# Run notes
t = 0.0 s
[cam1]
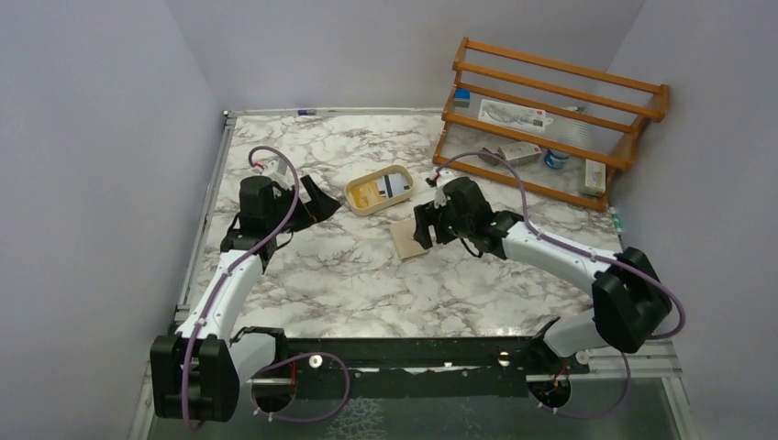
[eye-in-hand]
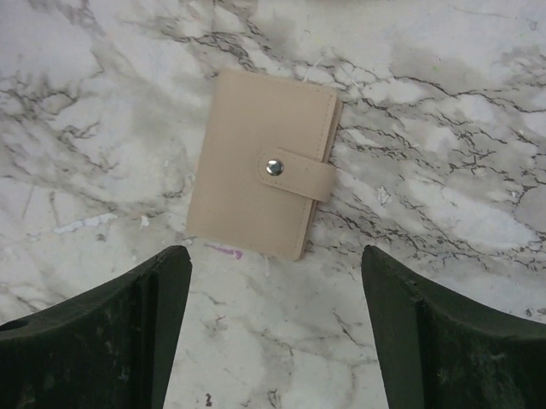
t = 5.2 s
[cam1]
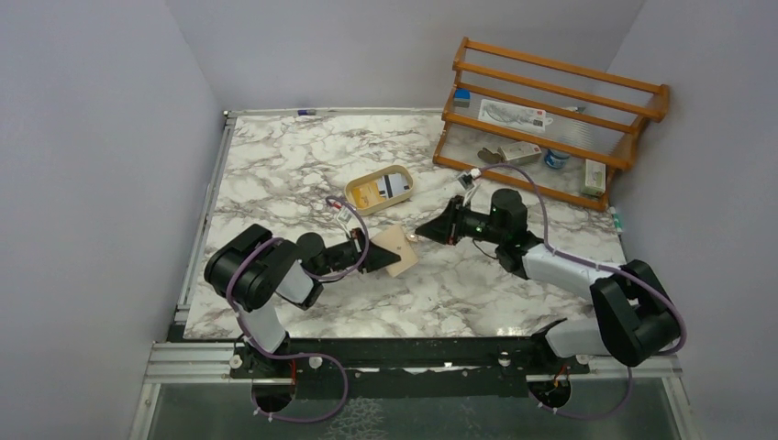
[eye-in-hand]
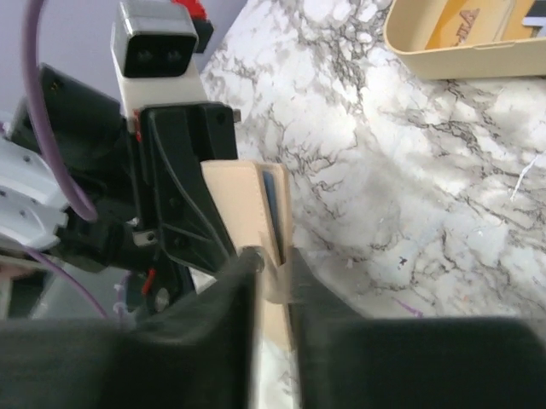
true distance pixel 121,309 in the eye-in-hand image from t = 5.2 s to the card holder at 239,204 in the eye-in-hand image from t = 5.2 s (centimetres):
45.6
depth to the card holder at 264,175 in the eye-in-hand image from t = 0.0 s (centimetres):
23.3
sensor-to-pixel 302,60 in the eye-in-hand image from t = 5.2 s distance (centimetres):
43.7
